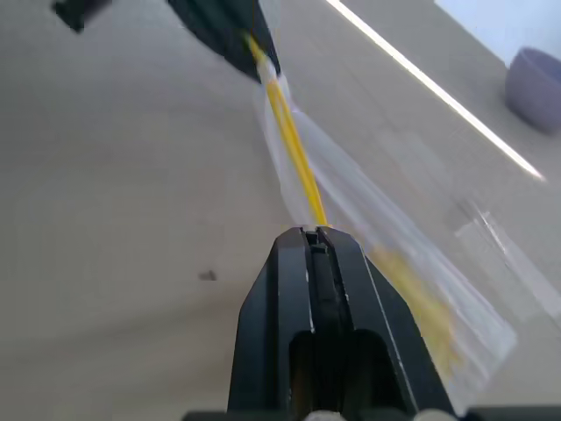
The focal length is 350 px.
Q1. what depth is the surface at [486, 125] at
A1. That's 37.9 cm.

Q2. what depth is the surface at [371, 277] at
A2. That's 7.0 cm.

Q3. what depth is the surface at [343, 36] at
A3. That's 38.9 cm.

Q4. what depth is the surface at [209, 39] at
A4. That's 14.3 cm.

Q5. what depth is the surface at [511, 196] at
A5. That's 30.0 cm.

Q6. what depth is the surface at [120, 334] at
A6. That's 12.2 cm.

